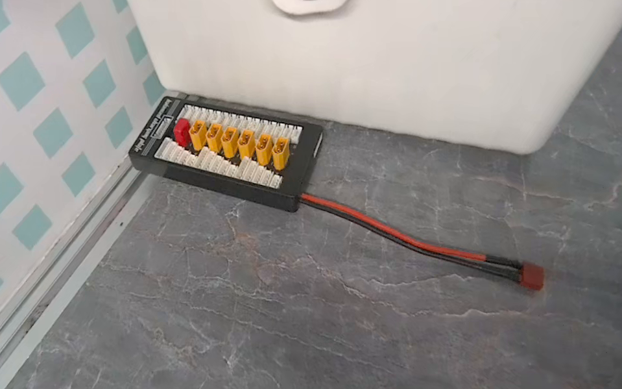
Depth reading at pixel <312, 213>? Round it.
Approx. 0.32m.
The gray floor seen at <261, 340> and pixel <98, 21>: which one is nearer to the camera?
The gray floor seen at <261, 340>.
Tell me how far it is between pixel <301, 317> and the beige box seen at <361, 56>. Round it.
Approx. 0.16m.
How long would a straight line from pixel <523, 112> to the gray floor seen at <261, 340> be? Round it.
Approx. 0.21m.
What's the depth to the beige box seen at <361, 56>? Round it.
Approx. 0.30m.
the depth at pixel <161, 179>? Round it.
Approx. 0.33m.
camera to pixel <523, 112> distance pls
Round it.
Approx. 0.31m.
